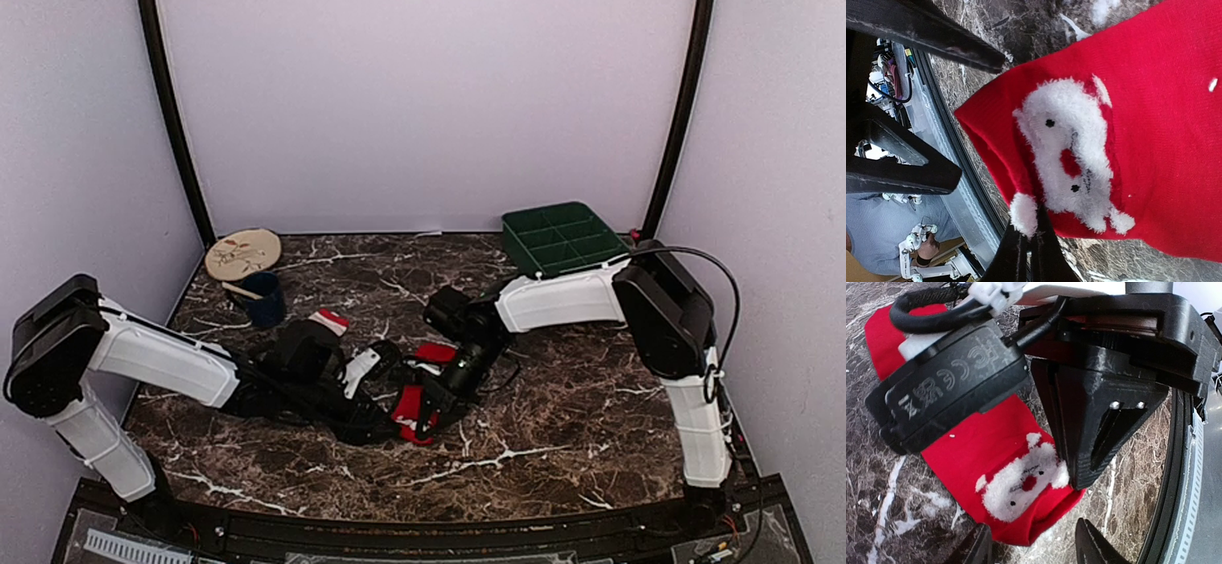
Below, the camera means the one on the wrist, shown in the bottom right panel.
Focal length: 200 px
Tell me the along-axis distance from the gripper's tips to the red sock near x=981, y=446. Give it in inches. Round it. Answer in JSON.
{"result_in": 2}
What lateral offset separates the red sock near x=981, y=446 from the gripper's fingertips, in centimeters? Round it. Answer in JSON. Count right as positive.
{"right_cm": -3}
